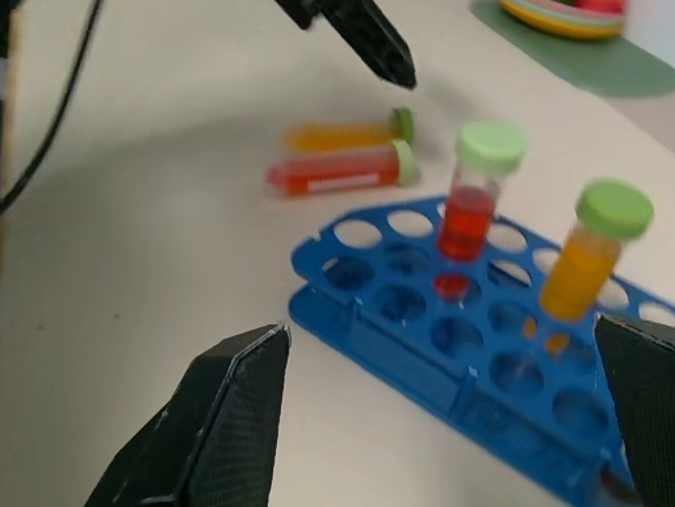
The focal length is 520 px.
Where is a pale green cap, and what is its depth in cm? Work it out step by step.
Location: (491, 149)
Endpoints: (456, 149), (527, 149)
Size in pixels = 527 − 456 = 71 px
Physical size ≈ 3.4 cm
Distance = focal length × physical size / size in pixels = 520 × 3.4 / 71 = 24.9 cm
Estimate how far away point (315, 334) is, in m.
0.296
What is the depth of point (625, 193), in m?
0.242
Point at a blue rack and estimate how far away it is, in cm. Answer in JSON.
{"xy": [457, 355], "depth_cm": 26.0}
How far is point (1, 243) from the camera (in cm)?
30.8
